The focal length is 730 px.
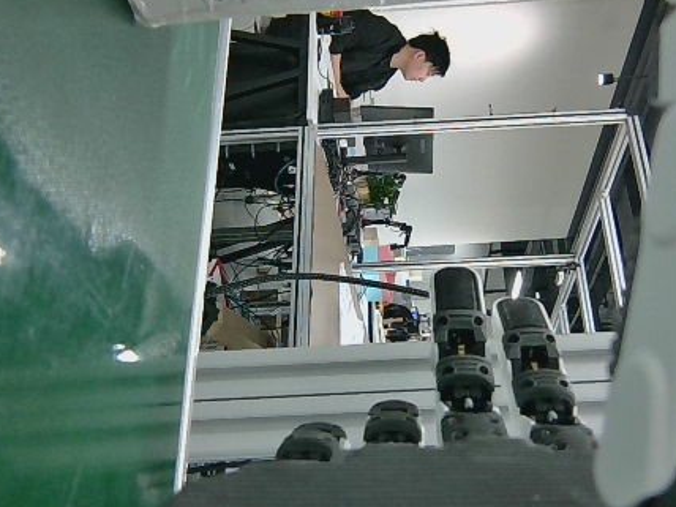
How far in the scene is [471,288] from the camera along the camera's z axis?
0.780 ft

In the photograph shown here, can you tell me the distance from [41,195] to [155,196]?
0.272 feet

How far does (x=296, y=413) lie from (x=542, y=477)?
0.355 meters

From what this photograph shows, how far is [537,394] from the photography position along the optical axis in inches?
8.22

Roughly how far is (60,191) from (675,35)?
0.155 metres

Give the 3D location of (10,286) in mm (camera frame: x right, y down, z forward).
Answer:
(-69, 7, 161)

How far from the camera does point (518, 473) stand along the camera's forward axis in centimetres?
8.8

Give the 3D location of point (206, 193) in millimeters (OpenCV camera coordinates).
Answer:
(-58, -26, 327)

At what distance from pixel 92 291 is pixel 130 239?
0.033m

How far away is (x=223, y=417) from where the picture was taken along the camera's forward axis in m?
0.437

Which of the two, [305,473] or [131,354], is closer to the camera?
[305,473]

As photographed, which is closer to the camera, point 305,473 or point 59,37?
point 305,473

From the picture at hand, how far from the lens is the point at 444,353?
0.218 m

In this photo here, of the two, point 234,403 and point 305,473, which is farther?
point 234,403

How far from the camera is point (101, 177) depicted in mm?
214

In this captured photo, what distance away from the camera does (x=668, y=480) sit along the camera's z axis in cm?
6.5

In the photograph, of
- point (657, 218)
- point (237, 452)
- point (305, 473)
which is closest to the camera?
point (657, 218)

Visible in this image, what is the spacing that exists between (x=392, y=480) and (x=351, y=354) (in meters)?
0.355

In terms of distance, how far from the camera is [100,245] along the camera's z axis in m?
0.212

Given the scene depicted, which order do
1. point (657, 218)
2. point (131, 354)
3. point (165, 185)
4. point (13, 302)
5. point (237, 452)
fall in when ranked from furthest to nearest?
point (237, 452), point (165, 185), point (131, 354), point (13, 302), point (657, 218)

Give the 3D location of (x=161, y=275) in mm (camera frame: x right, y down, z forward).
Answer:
(-62, 8, 264)

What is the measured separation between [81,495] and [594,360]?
31.2cm

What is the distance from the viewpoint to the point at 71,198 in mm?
195
